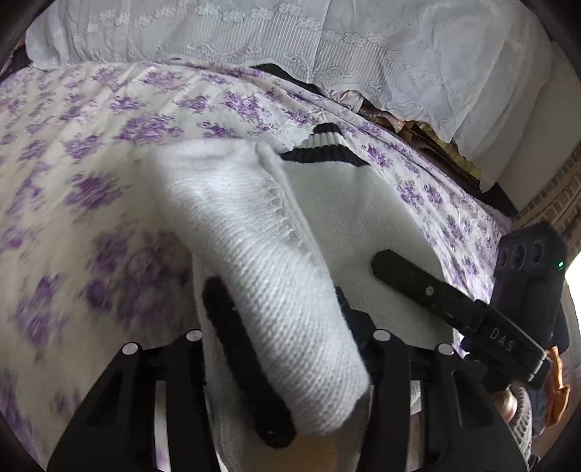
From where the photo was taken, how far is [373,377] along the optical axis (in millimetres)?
64

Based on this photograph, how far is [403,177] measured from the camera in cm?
37.2

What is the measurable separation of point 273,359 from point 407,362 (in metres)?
0.05

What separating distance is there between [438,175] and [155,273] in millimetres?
542

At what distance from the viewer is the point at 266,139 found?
27.0cm

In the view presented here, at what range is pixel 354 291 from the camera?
129 millimetres

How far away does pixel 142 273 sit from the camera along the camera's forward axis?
11.1cm

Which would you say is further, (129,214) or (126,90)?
(126,90)

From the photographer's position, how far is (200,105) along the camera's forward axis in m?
0.24

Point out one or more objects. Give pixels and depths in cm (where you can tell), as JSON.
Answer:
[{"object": "brick wall", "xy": [556, 196]}, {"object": "white knit sock", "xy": [254, 218], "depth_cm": 10.7}, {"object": "black-striped cuff", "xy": [327, 149], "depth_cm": 20.8}, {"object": "floral bedspread", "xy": [91, 127]}, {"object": "white lace cover", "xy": [399, 55]}]

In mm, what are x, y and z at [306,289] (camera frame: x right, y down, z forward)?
(6, 18, 80)

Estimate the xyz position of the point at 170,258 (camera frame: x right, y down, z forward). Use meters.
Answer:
(-0.073, 0.012, 0.125)

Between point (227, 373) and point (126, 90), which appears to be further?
point (126, 90)

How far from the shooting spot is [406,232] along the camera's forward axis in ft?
0.47

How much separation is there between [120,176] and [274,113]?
0.836 feet

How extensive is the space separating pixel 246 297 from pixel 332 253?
83 mm

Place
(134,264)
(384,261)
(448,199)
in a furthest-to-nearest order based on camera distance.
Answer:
1. (448,199)
2. (384,261)
3. (134,264)

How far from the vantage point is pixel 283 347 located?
0.209 ft
